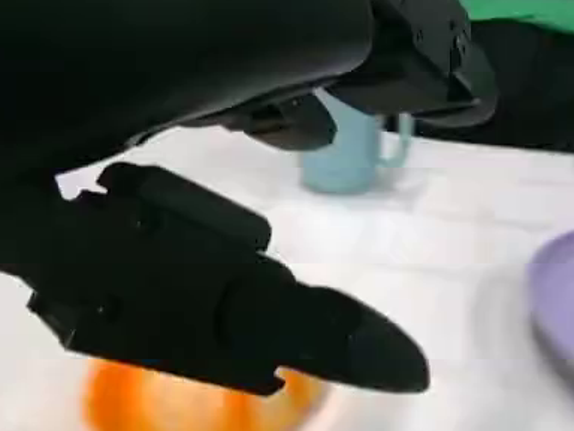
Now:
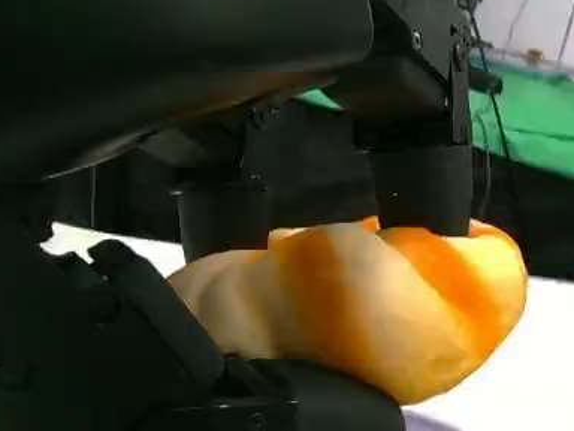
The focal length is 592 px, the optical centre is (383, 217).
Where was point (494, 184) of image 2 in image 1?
out of view
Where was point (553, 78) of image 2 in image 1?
out of view
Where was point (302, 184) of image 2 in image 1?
[550, 102]
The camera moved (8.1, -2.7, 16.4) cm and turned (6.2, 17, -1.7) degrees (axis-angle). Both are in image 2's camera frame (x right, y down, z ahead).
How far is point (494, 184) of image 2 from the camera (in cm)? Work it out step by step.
In image 1: out of view, so can't triangulate
Depth ≈ 70.6 cm
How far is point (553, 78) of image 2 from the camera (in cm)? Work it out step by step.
In image 1: out of view, so can't triangulate
Depth ≈ 133.5 cm
